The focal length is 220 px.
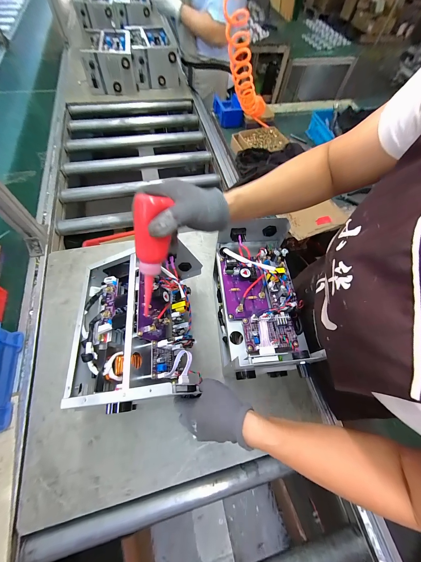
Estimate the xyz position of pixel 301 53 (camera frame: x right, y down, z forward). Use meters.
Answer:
(0.701, -1.749, 1.679)

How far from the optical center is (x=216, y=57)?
1040mm

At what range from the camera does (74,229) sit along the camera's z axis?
717 millimetres

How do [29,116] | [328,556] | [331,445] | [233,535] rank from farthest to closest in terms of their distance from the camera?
[29,116], [233,535], [328,556], [331,445]

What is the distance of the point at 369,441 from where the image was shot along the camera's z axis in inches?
10.73

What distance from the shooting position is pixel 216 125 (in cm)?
105.2

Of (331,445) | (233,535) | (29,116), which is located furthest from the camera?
(29,116)

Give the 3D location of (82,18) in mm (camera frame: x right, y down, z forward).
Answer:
(-781, -1596, 1324)

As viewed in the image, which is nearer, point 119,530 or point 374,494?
point 374,494

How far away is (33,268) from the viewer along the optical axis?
606 millimetres

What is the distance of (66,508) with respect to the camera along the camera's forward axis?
390 mm

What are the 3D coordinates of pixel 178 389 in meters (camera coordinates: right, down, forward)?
(-0.048, 0.161, 0.323)

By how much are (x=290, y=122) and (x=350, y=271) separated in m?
1.134

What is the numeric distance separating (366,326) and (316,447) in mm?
173

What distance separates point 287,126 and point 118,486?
4.524ft

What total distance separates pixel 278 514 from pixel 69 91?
1.977m

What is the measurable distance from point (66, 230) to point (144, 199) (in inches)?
23.83

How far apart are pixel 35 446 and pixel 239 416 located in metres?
0.422

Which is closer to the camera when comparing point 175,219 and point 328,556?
point 175,219

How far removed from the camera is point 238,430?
0.970 feet

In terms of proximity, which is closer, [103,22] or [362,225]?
[362,225]

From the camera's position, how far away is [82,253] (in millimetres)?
638

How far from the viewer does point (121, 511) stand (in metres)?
0.407
